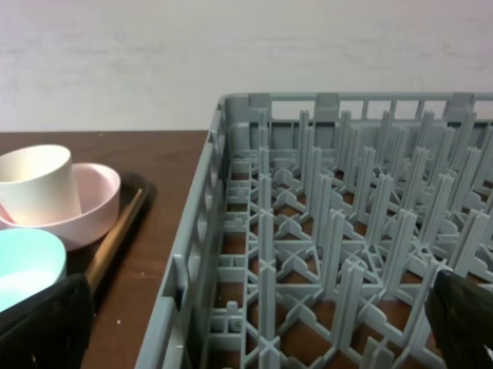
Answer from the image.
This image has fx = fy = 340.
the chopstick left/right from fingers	left by 14 centimetres
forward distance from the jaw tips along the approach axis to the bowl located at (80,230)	20 centimetres
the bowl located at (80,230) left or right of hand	left
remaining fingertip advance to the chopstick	19 centimetres
